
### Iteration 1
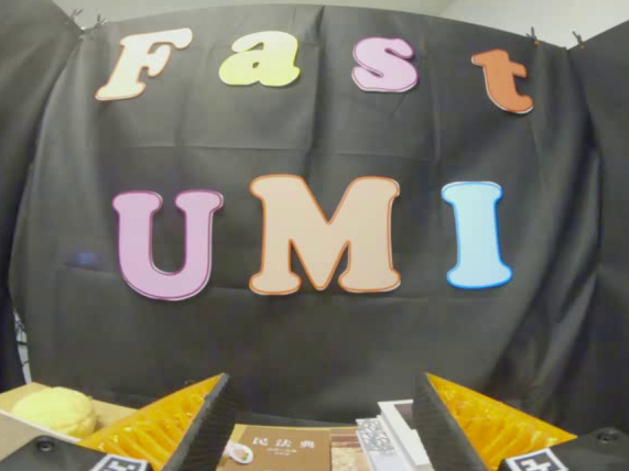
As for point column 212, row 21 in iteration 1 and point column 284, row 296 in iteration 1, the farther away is point column 212, row 21 in iteration 1.

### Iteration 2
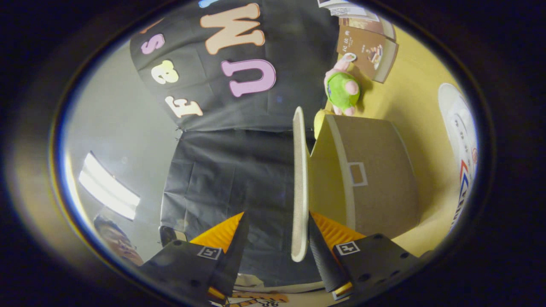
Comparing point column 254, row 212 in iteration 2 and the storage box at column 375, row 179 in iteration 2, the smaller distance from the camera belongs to the storage box at column 375, row 179 in iteration 2.
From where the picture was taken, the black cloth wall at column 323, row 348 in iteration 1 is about 85.0 cm away.
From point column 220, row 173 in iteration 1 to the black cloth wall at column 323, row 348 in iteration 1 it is 57.9 cm.
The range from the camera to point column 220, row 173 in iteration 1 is 92.5 cm.
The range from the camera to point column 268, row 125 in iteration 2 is 107.0 cm.
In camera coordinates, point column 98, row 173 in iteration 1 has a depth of 91.5 cm.
